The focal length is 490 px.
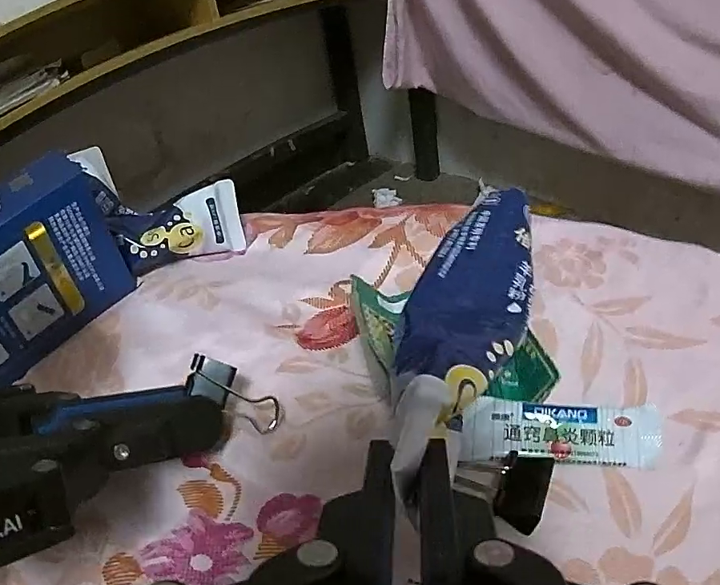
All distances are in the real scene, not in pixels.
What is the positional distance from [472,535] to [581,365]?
0.12 m

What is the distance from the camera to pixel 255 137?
1.30 m

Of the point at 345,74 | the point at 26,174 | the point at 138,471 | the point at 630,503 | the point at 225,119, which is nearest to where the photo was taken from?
the point at 630,503

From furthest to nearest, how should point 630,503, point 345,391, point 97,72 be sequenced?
point 97,72, point 345,391, point 630,503

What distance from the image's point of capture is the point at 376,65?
1.30m

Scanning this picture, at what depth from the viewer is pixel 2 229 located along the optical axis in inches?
7.37

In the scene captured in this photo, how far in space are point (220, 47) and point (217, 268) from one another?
1.09 m

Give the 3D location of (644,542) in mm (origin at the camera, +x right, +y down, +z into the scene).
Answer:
(84, 74, 115)

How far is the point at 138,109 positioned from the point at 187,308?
1029 millimetres

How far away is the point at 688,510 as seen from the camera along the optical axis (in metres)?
0.12

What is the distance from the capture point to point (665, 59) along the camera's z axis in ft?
2.20

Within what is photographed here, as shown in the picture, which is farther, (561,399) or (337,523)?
(561,399)

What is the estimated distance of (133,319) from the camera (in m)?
0.23

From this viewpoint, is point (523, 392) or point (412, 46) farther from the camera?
point (412, 46)

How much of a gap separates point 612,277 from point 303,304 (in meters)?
0.14

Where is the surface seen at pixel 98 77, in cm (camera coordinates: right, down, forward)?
(-42.0, -34.8, 65.3)

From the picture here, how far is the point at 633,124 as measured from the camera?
77.5 cm

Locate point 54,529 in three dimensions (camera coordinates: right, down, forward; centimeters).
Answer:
(-6.9, 5.0, 8.4)

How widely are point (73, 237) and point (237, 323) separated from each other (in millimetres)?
99

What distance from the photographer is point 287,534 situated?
0.13m

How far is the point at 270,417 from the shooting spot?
16.8 centimetres

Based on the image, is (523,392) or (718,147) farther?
(718,147)

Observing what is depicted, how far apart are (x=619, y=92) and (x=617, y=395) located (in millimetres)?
821
